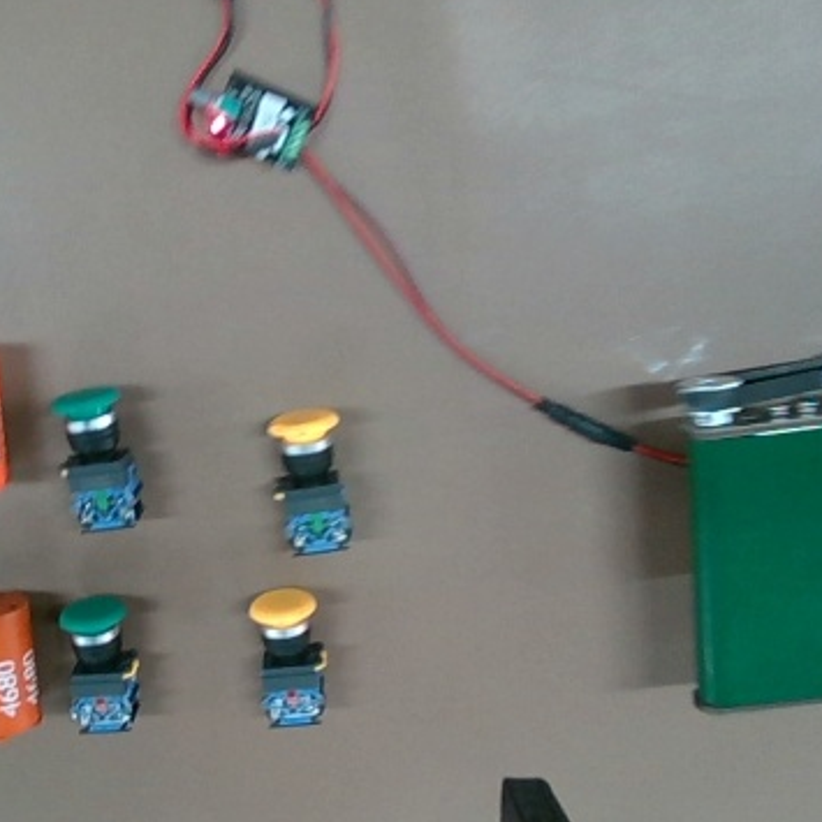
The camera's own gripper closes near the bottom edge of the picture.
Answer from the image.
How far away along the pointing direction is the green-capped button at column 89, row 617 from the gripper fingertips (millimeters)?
about 361 millimeters
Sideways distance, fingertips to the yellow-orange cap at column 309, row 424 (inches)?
0.6 inches right
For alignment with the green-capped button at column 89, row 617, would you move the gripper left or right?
left
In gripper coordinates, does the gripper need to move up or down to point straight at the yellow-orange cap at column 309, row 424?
up
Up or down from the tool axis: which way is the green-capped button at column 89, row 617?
down
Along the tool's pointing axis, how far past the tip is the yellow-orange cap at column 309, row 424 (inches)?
about 13.1 inches
